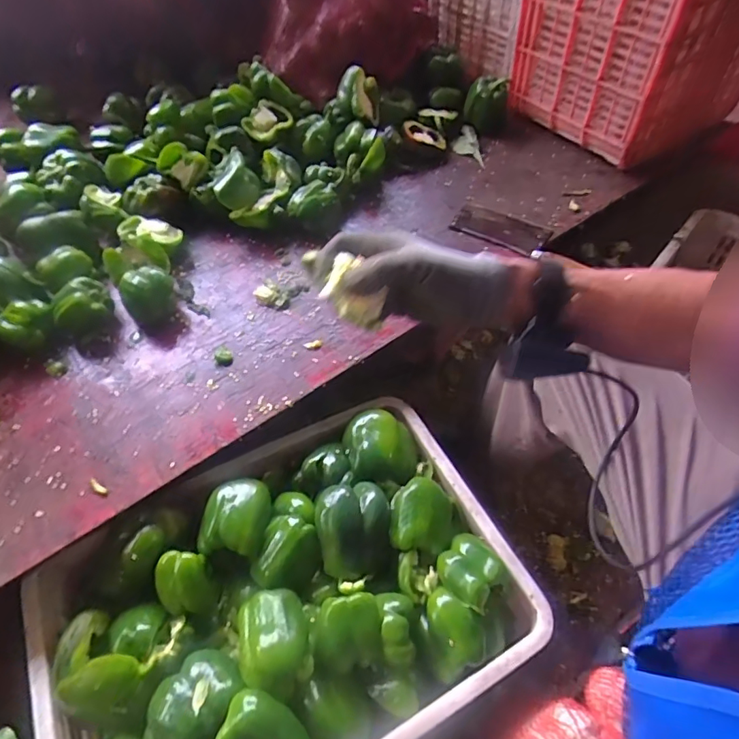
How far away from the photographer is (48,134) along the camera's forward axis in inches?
36.36

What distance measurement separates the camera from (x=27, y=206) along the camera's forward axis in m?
0.813

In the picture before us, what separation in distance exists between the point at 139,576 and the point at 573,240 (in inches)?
46.07

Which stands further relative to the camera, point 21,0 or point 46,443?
point 21,0

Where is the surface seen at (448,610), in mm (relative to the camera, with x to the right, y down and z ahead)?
(86, 264, 559)

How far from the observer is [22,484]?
59.7 centimetres

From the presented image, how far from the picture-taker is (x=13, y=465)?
61.6 centimetres

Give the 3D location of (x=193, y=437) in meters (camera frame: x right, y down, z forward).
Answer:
(-0.218, 0.084, 0.632)

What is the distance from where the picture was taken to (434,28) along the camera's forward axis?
1043 millimetres

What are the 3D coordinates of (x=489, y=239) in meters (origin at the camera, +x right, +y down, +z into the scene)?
(0.196, -0.213, 0.834)

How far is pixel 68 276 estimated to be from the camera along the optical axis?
2.502 ft

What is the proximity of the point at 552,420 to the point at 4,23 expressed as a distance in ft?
4.322

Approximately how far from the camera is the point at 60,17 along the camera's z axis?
102.2 centimetres

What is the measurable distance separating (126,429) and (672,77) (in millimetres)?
1053

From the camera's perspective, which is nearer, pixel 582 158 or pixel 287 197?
pixel 287 197

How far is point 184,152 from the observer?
845 mm

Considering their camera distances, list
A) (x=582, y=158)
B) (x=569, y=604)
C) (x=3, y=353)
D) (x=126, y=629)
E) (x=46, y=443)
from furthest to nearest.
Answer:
(x=582, y=158) > (x=569, y=604) > (x=3, y=353) > (x=46, y=443) > (x=126, y=629)

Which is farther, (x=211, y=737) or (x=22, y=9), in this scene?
(x=22, y=9)

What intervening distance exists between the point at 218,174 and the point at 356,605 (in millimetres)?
714

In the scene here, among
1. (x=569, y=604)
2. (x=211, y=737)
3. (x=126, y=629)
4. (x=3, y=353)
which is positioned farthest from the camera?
(x=569, y=604)

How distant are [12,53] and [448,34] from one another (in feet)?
3.108

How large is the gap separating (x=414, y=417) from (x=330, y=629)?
0.299 metres

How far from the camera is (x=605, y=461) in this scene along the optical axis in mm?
536
